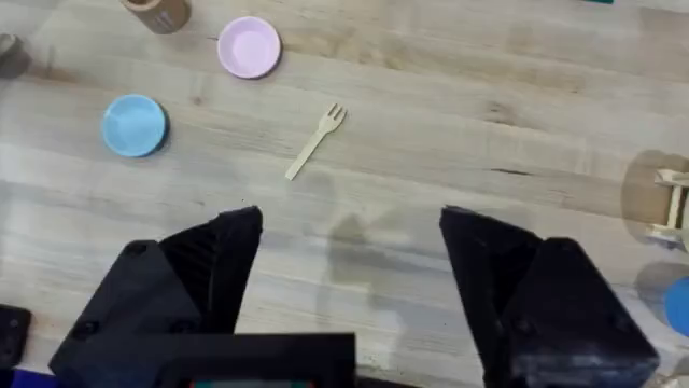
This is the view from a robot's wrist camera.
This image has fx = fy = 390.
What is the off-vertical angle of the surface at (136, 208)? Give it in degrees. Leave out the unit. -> 90
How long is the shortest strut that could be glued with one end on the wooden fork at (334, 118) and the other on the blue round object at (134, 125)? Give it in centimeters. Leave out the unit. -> 15.9
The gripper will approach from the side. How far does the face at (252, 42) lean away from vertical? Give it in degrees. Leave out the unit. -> 89
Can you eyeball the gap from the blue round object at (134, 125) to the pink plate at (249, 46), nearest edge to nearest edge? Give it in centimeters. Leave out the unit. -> 9.5
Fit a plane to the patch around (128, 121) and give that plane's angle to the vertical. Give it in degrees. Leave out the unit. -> 88
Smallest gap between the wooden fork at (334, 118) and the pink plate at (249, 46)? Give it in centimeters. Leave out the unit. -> 8.7
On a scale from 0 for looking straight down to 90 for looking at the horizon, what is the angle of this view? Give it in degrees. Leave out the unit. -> 4
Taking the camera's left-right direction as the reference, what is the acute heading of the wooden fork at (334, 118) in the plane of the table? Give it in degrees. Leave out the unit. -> 52
